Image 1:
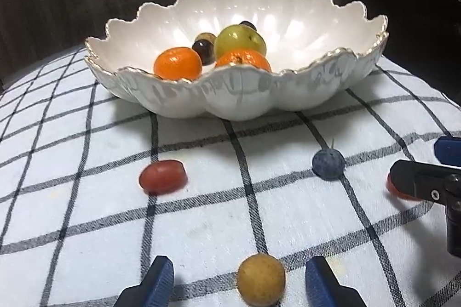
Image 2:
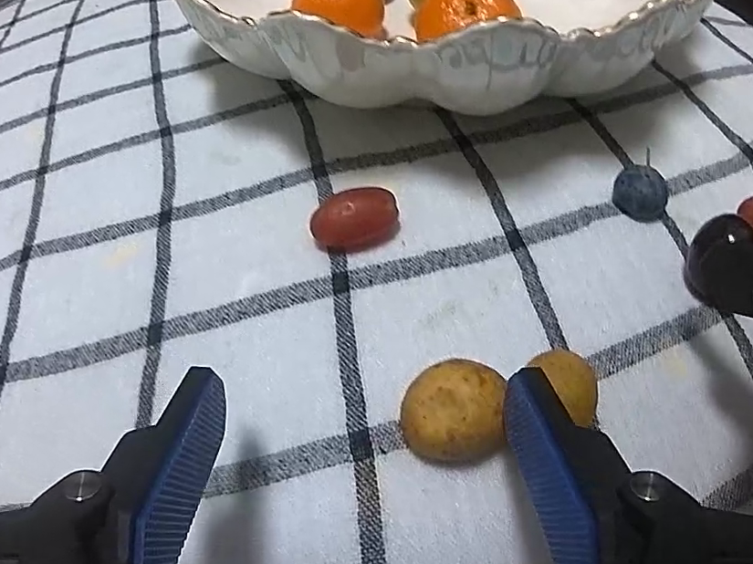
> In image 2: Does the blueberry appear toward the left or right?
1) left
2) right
2
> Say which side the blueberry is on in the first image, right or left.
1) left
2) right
2
